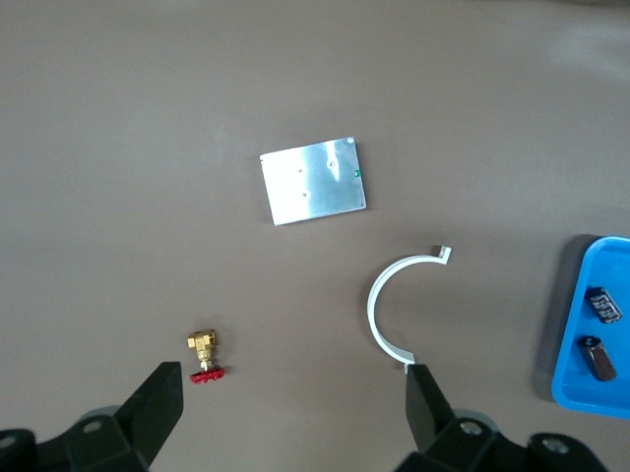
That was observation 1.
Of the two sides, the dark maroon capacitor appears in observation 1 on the right.
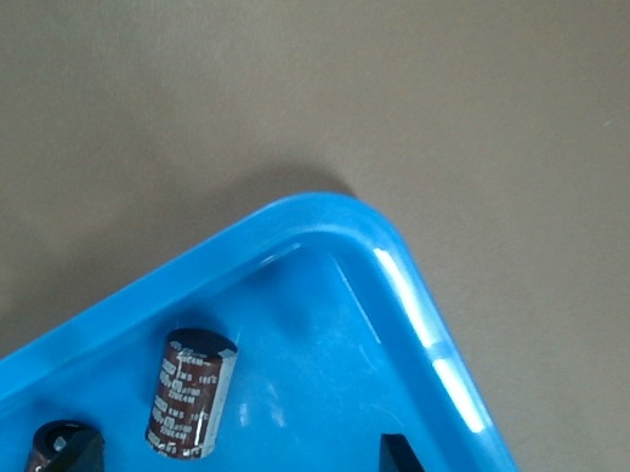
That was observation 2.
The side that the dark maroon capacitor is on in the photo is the left.
